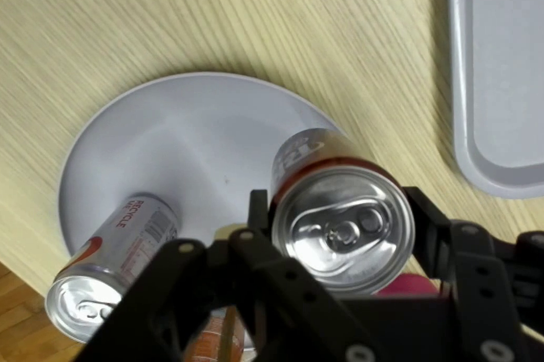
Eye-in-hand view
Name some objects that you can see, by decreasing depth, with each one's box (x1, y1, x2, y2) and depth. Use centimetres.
pink object: [376, 273, 438, 296], 33.8 cm
round gray plate: [58, 72, 338, 254], 30.0 cm

